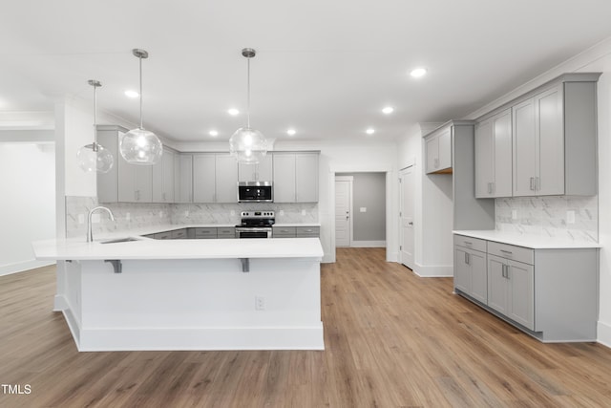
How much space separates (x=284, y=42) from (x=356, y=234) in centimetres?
693

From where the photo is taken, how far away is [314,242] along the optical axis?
113 inches

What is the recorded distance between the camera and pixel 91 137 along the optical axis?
406 centimetres

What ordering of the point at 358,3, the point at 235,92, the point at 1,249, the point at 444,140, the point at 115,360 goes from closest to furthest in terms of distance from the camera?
the point at 358,3 < the point at 115,360 < the point at 235,92 < the point at 444,140 < the point at 1,249

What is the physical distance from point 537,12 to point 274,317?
3.04 meters

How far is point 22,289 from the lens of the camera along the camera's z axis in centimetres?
445

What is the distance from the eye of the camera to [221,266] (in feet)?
8.59

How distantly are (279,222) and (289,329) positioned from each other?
12.5ft

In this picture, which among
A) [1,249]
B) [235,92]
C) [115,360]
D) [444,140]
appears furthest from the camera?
[1,249]

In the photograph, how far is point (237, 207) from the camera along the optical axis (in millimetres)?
6348

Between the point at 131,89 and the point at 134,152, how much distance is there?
1241mm

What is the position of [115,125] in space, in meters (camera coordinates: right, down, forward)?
(-2.58, -1.07, 4.12)

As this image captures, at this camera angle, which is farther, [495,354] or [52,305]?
[52,305]

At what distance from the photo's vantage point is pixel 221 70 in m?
2.99

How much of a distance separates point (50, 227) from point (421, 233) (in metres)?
7.31

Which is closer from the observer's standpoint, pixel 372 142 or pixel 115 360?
pixel 115 360

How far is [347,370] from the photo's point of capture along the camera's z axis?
88.1 inches

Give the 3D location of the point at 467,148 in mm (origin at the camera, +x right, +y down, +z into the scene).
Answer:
(2173, -744, 4055)

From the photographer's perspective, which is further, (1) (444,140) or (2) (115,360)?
(1) (444,140)

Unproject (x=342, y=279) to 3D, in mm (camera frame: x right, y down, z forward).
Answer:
(603, 1237, 4953)

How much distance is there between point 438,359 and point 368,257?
4698 millimetres

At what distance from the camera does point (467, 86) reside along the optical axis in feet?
11.4

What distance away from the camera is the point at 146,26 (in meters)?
2.26
